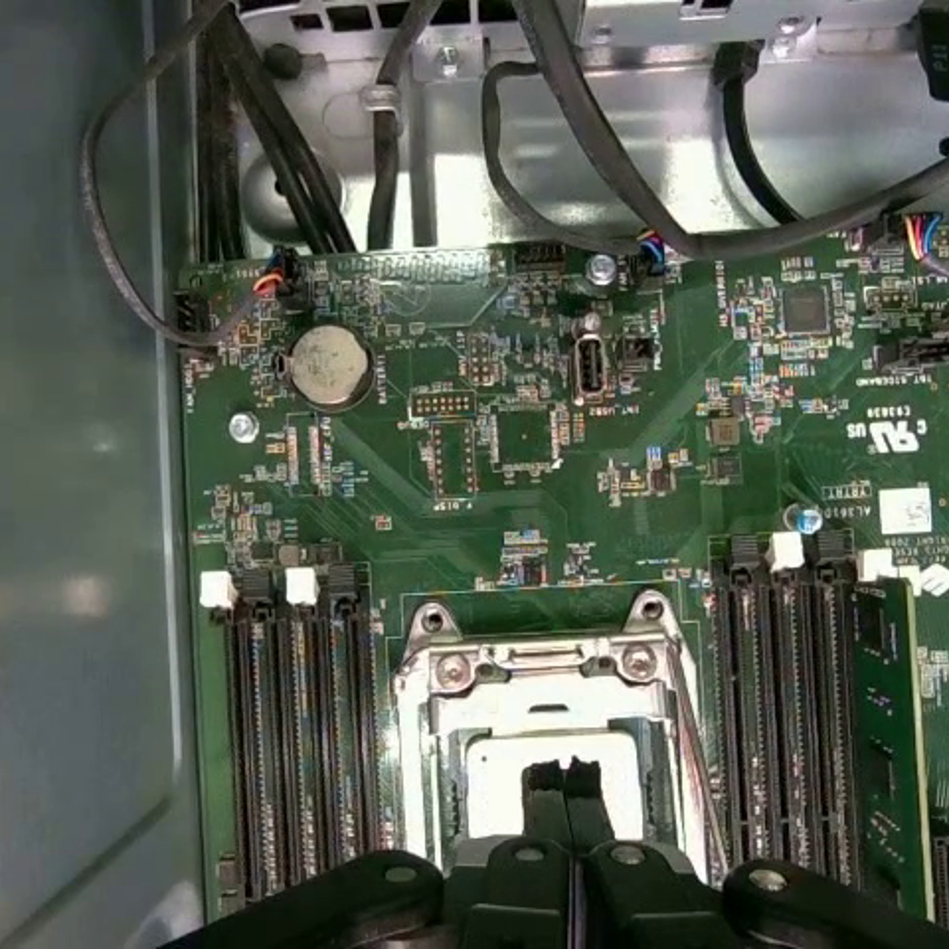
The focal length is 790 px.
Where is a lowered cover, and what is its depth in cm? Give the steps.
Location: (536, 663)
Edges: (392, 747), (698, 731)
Size in the image = √((698 − 392)² + (747 − 731)²) = 306 px
True size ≈ 7.7 cm
Distance from the camera = focal length × true size ÷ size in the image = 790 × 7.7 ÷ 306 = 19.9 cm
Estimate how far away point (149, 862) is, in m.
0.175
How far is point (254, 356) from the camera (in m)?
0.203
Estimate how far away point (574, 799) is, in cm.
13.4
